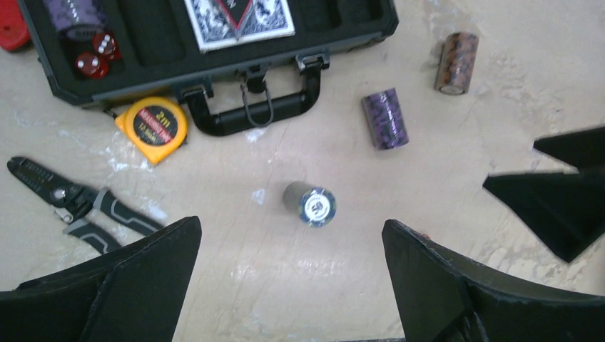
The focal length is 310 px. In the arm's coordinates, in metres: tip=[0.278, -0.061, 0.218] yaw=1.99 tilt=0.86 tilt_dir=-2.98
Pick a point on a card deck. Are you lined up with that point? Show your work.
Card deck: at (239, 14)
Going straight down, the gripper lands at: (246, 189)
Gap right in the image ≈ -0.016 m
Gap up in the image ≈ 0.161 m
Image right, in the arm's axes = (cos(yaw), sin(yaw)) = (cos(1.99), sin(1.99)) = (-0.407, 0.913)
Image up, in the arm's axes = (-sin(yaw), cos(yaw)) = (-0.913, -0.407)
Move = gap right × image right + gap up × image up = -0.016 × (-0.407, 0.913) + 0.161 × (-0.913, -0.407) = (-0.140, -0.080) m
Target = tip + move = (0.278, -0.061) + (-0.140, -0.080) = (0.138, -0.141) m
Length of the move = √((-0.140)² + (-0.080)²) = 0.161 m
Lined up (within 0.02 m)? 0.161 ≥ 0.02, so no
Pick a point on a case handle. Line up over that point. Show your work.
Case handle: at (257, 114)
Going straight down, the gripper lands at: (246, 189)
Gap right in the image ≈ 0.007 m
Gap up in the image ≈ 0.081 m
Image right, in the arm's axes = (cos(yaw), sin(yaw)) = (cos(1.99), sin(1.99)) = (-0.407, 0.913)
Image up, in the arm's axes = (-sin(yaw), cos(yaw)) = (-0.913, -0.407)
Move = gap right × image right + gap up × image up = 0.007 × (-0.407, 0.913) + 0.081 × (-0.913, -0.407) = (-0.077, -0.027) m
Target = tip + move = (0.278, -0.061) + (-0.077, -0.027) = (0.201, -0.088) m
Length of the move = √((-0.077)² + (-0.027)²) = 0.082 m
Lined up already (within 0.02 m)? 0.082 ≥ 0.02, so no
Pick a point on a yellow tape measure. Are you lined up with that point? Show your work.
Yellow tape measure: at (152, 128)
Going straight down, the gripper lands at: (246, 189)
Gap right in the image ≈ -0.095 m
Gap up in the image ≈ 0.063 m
Image right, in the arm's axes = (cos(yaw), sin(yaw)) = (cos(1.99), sin(1.99)) = (-0.407, 0.913)
Image up, in the arm's axes = (-sin(yaw), cos(yaw)) = (-0.913, -0.407)
Move = gap right × image right + gap up × image up = -0.095 × (-0.407, 0.913) + 0.063 × (-0.913, -0.407) = (-0.019, -0.112) m
Target = tip + move = (0.278, -0.061) + (-0.019, -0.112) = (0.259, -0.173) m
Length of the move = √((-0.019)² + (-0.112)²) = 0.114 m
Lined up (within 0.02 m)? 0.114 ≥ 0.02, so no
